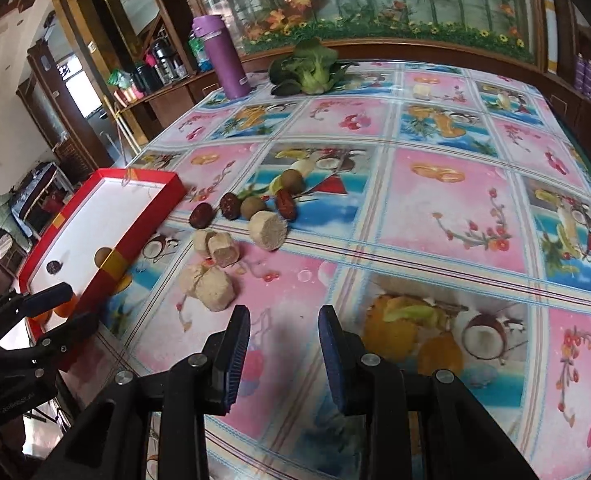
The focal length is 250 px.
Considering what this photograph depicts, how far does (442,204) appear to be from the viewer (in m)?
0.182

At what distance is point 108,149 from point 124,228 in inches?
161.23

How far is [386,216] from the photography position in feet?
0.618

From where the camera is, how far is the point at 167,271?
205 millimetres

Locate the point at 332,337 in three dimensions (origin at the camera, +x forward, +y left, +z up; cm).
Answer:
(9.5, -1.5, -3.9)

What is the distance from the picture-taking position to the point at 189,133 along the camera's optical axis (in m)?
0.423

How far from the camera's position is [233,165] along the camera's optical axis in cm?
29.0

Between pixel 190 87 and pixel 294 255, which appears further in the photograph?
pixel 190 87

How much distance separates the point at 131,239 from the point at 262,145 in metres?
0.192

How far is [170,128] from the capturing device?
17.69 inches

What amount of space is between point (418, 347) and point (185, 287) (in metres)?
0.164

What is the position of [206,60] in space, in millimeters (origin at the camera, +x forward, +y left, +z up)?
(1161, 517, 1081)

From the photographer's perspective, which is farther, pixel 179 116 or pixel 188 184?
pixel 179 116

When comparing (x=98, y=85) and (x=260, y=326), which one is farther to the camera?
(x=98, y=85)

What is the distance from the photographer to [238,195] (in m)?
0.249

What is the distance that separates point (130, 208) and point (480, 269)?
0.386 metres

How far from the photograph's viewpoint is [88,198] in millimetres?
346

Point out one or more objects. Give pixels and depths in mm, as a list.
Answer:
- counter (430, 198): 190 mm
- red tray (145, 231): 235 mm
